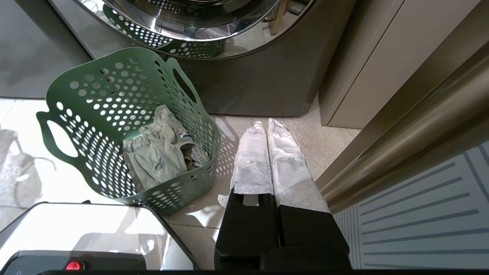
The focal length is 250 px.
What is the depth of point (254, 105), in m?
0.816
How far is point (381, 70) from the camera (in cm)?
60.4
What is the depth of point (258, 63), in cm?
62.6
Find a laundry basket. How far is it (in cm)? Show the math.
Location: (114, 76)
Endpoints: (88, 62), (175, 211)
Span in pixels = sqrt((175 - 88)**2 + (211 - 62)**2) = 173 px
Real span ~ 43.5 cm
Distance = focal length * real span / span in pixels = 250 * 43.5 / 173 = 62.9 cm
